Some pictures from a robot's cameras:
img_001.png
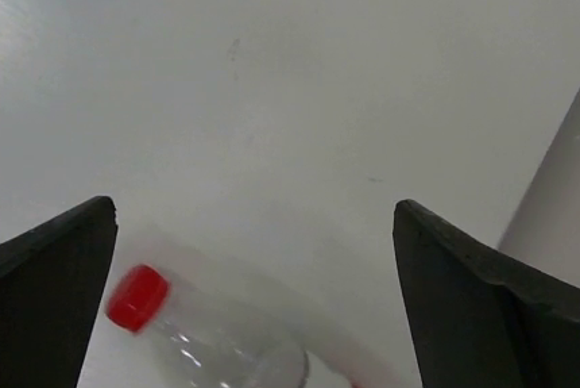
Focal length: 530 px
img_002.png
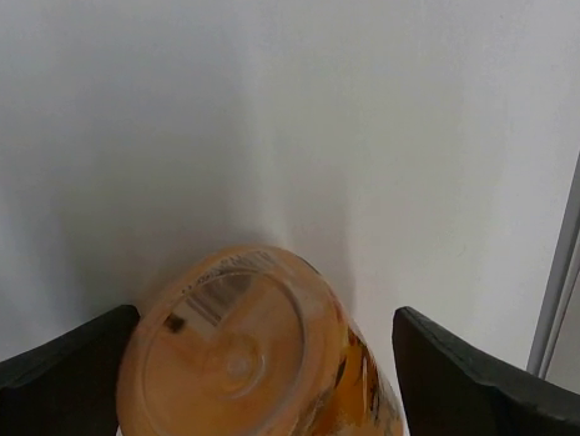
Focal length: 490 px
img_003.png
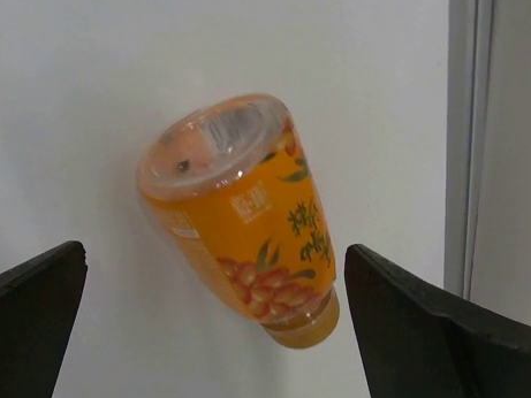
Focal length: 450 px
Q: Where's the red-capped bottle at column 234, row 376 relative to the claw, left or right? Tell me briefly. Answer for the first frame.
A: The red-capped bottle at column 234, row 376? left.
